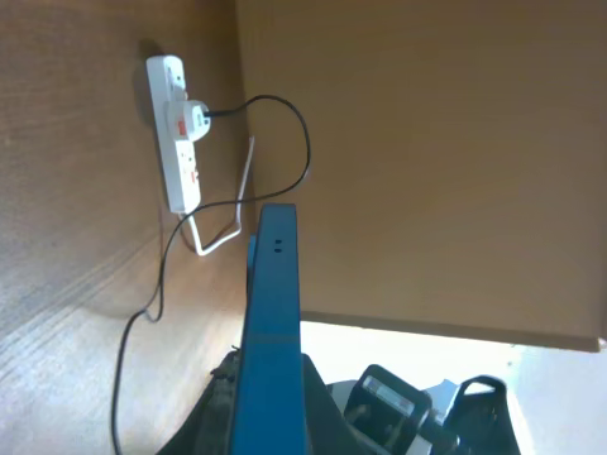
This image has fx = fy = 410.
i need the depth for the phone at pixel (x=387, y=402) Its depth is about 241 millimetres.
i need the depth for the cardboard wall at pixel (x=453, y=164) Its depth is about 868 millimetres.
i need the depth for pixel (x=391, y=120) Its depth is about 860 millimetres.
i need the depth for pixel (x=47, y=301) Its depth is about 343 millimetres.
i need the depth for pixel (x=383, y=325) Its depth is about 1024 millimetres.
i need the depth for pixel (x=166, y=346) Its depth is about 557 millimetres.
